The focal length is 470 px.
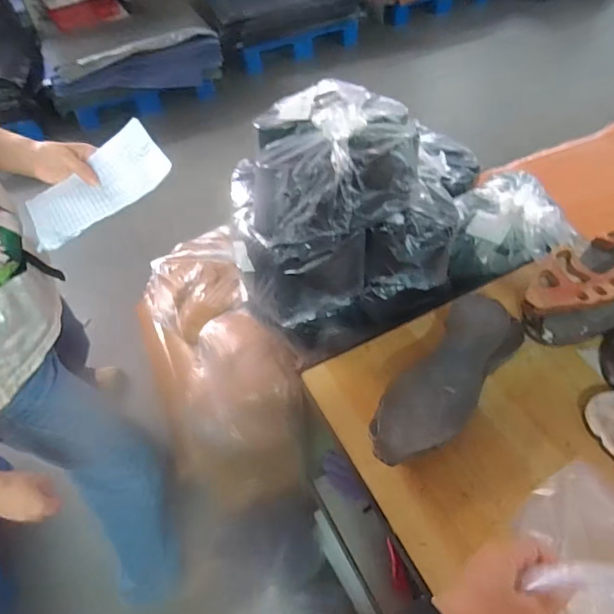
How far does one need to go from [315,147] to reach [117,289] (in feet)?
6.44

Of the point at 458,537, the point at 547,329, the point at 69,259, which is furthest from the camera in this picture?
the point at 69,259

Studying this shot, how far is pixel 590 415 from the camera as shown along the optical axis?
26.24 inches

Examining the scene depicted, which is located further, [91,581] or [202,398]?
[91,581]

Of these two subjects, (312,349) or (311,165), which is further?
(312,349)

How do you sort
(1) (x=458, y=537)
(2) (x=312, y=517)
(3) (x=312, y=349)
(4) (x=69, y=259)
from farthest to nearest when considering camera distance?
1. (4) (x=69, y=259)
2. (2) (x=312, y=517)
3. (3) (x=312, y=349)
4. (1) (x=458, y=537)

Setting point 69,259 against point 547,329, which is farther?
point 69,259

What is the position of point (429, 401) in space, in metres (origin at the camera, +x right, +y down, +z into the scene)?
(0.169, 0.131, 0.655)

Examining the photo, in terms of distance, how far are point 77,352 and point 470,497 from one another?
0.94 meters

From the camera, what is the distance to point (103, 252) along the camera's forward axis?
2.29 metres

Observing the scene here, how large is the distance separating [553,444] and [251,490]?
30.11 inches

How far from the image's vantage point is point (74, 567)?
1159 mm

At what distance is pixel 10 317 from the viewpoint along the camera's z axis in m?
0.69

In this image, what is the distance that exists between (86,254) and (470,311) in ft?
6.70

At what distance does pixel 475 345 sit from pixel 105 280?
2064 millimetres

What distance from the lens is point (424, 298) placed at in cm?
90.6

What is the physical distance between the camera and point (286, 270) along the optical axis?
703mm

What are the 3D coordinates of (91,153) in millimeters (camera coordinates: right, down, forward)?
(-333, -237, 711)

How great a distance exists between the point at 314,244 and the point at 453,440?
1.109ft

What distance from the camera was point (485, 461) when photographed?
0.65m

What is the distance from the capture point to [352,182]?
0.66 metres

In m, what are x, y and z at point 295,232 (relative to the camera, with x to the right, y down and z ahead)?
(-0.017, -0.106, 0.666)

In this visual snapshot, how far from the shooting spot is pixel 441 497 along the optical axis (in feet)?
2.02
